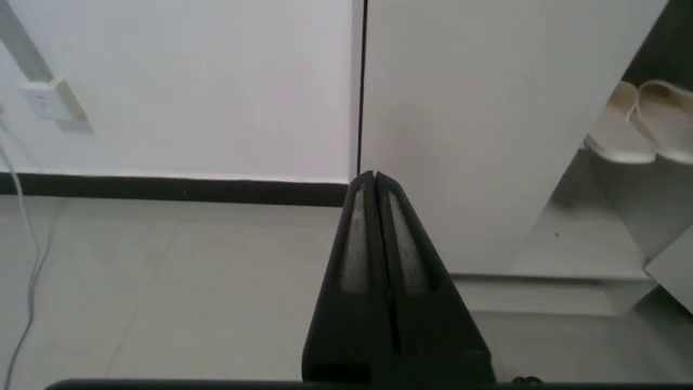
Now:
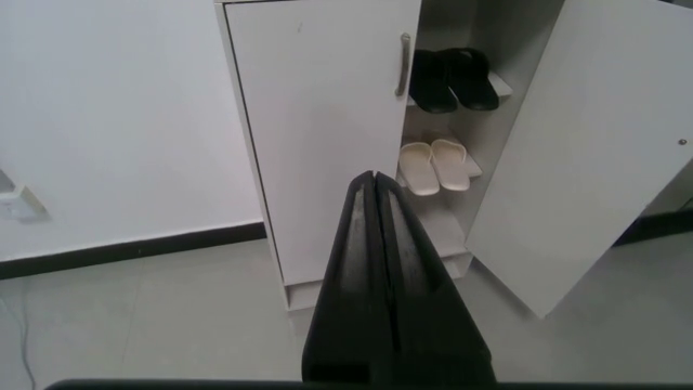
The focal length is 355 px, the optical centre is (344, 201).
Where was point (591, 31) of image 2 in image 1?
out of view
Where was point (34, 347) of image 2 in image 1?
[44, 279]
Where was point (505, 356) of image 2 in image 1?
out of view
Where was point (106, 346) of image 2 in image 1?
[119, 298]
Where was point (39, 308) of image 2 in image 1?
[63, 236]
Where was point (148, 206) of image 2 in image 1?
[201, 134]
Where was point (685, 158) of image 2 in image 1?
out of view
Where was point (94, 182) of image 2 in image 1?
[141, 87]
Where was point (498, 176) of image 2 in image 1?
out of view
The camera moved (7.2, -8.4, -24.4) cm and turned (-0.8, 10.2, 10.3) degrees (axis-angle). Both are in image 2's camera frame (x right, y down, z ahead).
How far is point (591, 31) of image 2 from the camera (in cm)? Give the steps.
Same point in image 1: out of view, so can't triangulate
Estimated depth ≈ 43.6 cm
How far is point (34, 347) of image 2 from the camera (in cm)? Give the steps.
Same point in image 1: (44, 279)
Lens distortion: small
Without the rotation = (44, 279) rotated by (0.8, -10.2, -10.3) degrees = (-59, 357)
Disparity in x = -59 - 34 = -93 px
Pixels from centre = -59 - 344 = -403 px
Depth = (focal length * move right - pixels from centre * move ahead) / disparity = (355 * 7.2 - (-403) * (-24.4)) / (-93) = (2556 - 9833.2) / (-93) = -7277.2 / (-93) = 78.2 cm
